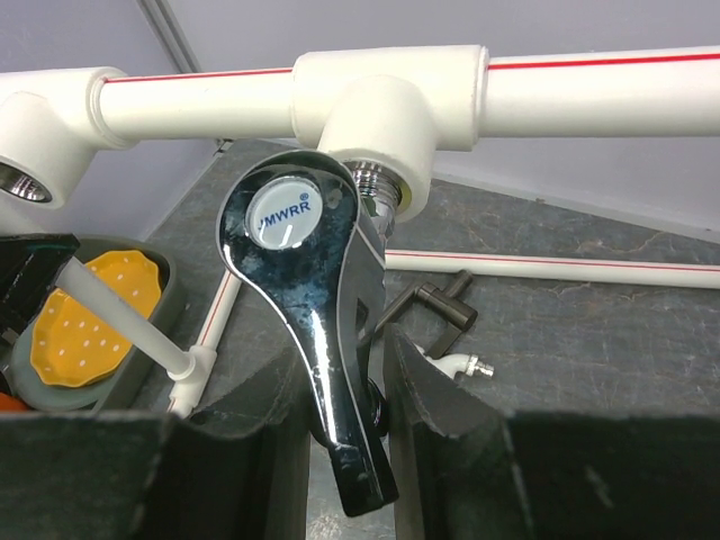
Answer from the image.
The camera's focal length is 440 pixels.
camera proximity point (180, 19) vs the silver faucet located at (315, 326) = The silver faucet located at (315, 326).
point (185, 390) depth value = 493 millimeters.
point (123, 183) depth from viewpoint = 712 millimeters.
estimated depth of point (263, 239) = 89 millimeters.
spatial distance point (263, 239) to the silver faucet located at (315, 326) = 20 millimeters.
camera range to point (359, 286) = 97 millimeters.
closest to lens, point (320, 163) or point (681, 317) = Point (320, 163).
